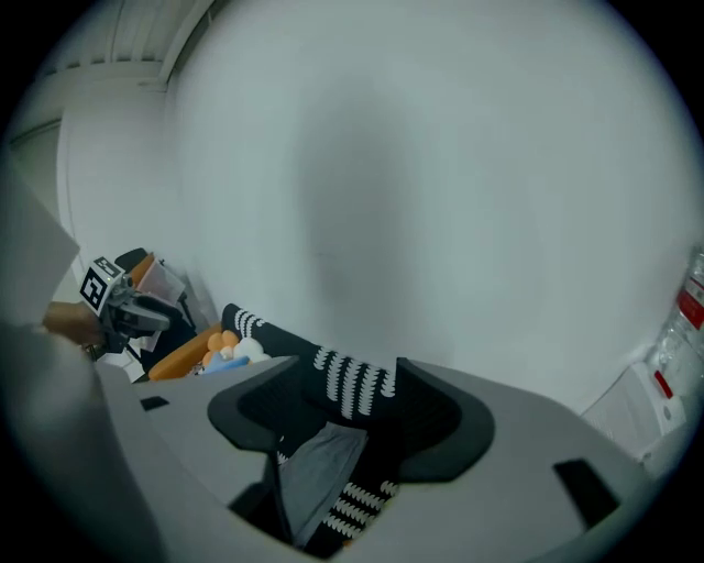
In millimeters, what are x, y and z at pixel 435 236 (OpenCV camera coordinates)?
(164, -82, 303)

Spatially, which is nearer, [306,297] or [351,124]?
[351,124]

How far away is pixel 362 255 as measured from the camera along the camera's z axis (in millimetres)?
395

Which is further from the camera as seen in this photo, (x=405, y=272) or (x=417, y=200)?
(x=405, y=272)

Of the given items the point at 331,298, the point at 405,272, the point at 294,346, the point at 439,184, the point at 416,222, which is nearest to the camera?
the point at 439,184

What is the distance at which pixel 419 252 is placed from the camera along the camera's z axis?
1.081ft

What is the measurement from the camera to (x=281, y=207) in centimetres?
45.5

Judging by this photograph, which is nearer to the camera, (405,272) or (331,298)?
(405,272)

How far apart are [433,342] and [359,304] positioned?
227 millimetres

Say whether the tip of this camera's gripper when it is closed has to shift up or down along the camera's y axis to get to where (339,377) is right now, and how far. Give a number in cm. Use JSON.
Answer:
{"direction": "down", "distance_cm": 30.2}

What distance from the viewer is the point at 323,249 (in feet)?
1.448

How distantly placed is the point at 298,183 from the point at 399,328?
474mm

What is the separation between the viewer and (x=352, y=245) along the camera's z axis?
39.7 centimetres

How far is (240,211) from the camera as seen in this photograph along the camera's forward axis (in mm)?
561

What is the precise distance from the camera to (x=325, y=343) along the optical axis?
612 mm

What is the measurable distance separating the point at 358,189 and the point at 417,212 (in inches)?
5.38

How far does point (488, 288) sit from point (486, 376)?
28.3 centimetres

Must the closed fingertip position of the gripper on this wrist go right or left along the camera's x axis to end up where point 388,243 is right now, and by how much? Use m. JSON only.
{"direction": "right", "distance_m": 0.087}

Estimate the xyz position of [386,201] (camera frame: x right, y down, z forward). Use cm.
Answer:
(7.1, -15.7, 32.0)

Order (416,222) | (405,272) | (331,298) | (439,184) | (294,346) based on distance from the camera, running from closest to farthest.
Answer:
(439,184), (416,222), (405,272), (331,298), (294,346)

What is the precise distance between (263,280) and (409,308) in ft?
1.896

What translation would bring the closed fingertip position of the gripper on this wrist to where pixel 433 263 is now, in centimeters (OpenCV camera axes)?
(17.7, -8.4, 21.7)

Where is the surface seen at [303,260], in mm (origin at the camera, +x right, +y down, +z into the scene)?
(-150, -55, 494)

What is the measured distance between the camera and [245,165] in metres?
0.460

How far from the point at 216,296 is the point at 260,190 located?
1.111 m

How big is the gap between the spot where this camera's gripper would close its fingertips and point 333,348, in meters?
0.537

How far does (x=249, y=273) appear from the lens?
688mm
